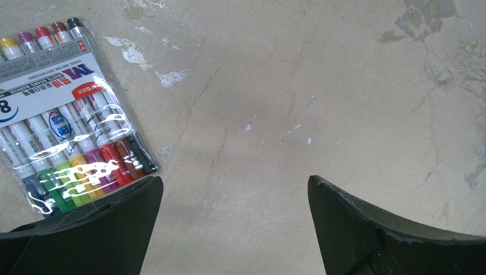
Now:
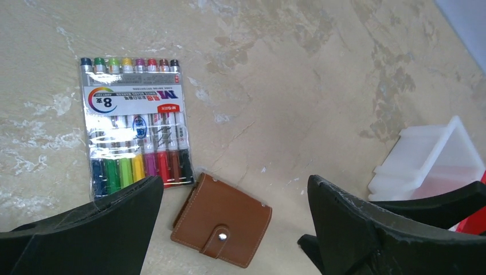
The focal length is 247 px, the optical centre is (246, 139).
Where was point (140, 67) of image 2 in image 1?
[27, 45]
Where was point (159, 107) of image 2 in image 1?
[74, 92]
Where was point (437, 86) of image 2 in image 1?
out of view
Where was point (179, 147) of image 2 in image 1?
[124, 133]
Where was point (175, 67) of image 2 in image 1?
[76, 30]
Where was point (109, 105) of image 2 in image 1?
[8, 109]
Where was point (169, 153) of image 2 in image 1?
[113, 144]
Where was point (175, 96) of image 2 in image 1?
[90, 70]
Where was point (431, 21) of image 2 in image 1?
out of view
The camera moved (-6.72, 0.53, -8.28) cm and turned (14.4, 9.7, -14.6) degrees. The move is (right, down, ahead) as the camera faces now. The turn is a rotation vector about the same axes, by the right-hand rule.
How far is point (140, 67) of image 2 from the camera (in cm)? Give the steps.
In image 1: (27, 45)
Lens distortion: small
Without the rotation = (27, 45) rotated by (-14.4, -9.7, 14.6) degrees = (-6, 41)
Shift in x = -6 − 140 = -146 px
Pixels from centre = -6 − 246 = -252 px
Depth = (focal length × move right − pixels from centre × move ahead) / shift = (247 × (-6.72) − (-252) × (-8.28)) / (-146) = (-1659.84 − 2086.56) / (-146) = -3746.4 / (-146) = 25.7 cm
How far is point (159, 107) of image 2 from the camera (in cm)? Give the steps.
In image 1: (74, 92)
Lens distortion: small
Without the rotation = (74, 92) rotated by (-14.4, -9.7, 14.6) degrees = (25, 101)
Shift in x = 25 − 159 = -134 px
Pixels from centre = 25 − 246 = -221 px
Depth = (focal length × move right − pixels from centre × move ahead) / shift = (247 × (-6.72) − (-221) × (-8.28)) / (-134) = (-1659.84 − 1829.88) / (-134) = -3489.72 / (-134) = 26.0 cm
